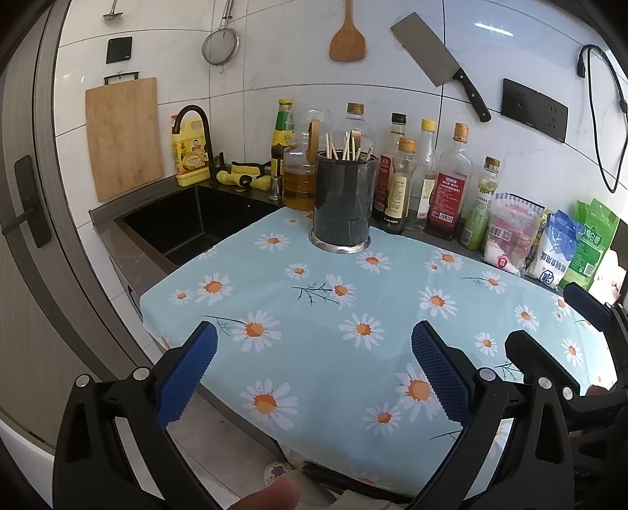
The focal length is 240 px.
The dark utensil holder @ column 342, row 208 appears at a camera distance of 38.8 centimetres.
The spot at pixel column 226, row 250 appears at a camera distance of 42.0 centimetres.
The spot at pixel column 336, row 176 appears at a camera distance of 36.2 centimetres.
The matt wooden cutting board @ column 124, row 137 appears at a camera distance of 50.2 centimetres.
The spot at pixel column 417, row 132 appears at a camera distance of 46.1 centimetres.
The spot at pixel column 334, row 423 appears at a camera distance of 18.6 centimetres.
